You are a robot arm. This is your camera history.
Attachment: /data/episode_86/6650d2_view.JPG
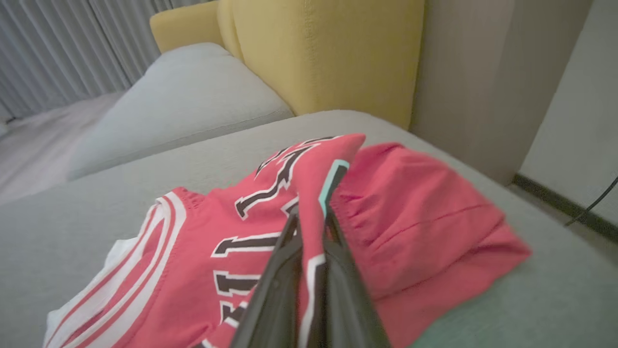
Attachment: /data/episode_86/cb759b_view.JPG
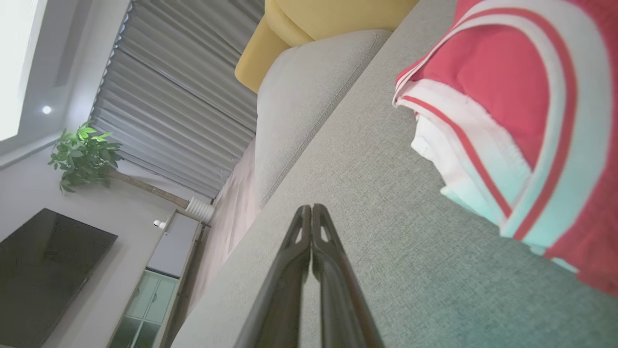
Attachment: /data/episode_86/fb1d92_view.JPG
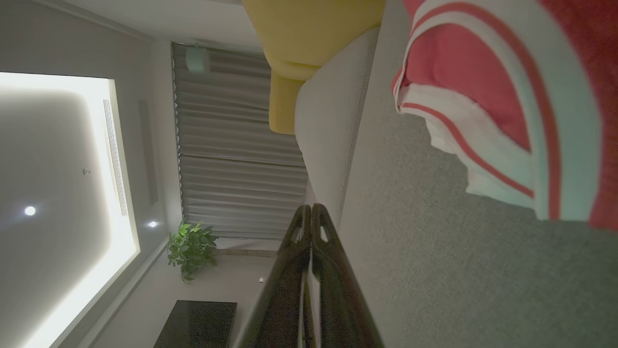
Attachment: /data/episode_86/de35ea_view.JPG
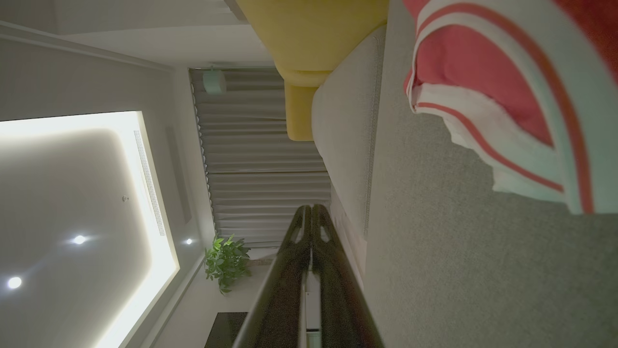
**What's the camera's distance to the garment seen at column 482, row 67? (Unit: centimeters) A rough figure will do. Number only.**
10

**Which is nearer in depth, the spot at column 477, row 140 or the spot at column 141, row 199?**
spot at column 477, row 140

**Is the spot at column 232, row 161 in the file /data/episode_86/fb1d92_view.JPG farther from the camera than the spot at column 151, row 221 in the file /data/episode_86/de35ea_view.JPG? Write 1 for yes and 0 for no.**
1

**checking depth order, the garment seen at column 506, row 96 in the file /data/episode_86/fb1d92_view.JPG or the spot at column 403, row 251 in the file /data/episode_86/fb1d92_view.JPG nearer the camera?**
garment seen at column 506, row 96 in the file /data/episode_86/fb1d92_view.JPG

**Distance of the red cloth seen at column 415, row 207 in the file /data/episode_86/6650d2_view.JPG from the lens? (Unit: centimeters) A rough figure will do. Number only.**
16

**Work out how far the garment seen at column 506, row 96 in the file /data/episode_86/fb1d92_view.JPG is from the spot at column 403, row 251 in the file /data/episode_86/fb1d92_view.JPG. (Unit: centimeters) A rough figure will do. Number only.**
15

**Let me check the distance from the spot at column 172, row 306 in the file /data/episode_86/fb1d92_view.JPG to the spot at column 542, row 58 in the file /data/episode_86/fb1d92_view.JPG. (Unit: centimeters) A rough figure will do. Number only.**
341

